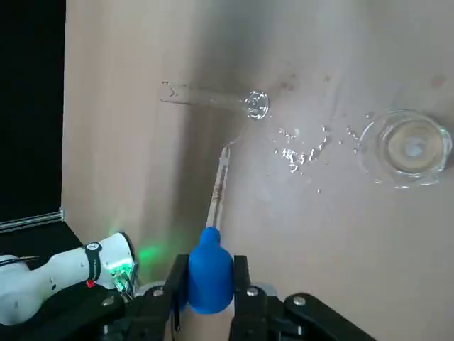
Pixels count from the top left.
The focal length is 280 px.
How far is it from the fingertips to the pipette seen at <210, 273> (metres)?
approx 0.024 m
